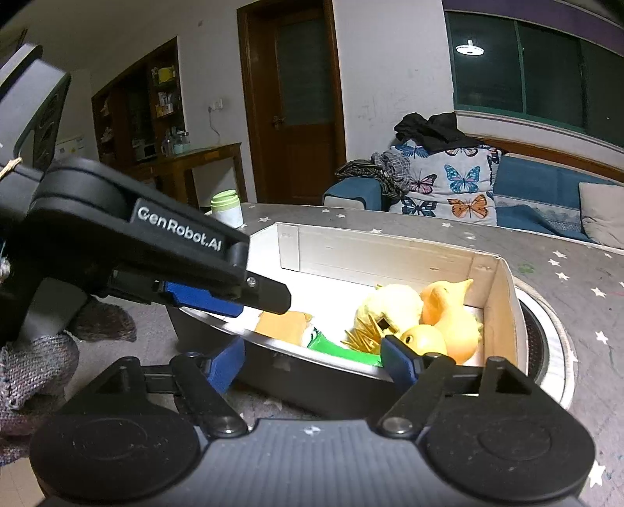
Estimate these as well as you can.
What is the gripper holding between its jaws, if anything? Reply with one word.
Box
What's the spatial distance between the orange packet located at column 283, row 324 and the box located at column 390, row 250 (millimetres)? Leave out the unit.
145
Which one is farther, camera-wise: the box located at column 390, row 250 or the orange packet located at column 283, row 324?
box
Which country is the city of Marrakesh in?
Marrakesh is in Morocco.
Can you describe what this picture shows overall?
A black gripper with blue pads is in front of an open box on a grey surface patterned with white stars. The box holds several items, including yellow ones and something green. Behind it are a blue sofa with a butterfly-patterned cushion, a wooden door and a dark window.
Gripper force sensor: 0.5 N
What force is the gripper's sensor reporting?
0.5 N
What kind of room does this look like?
A living room
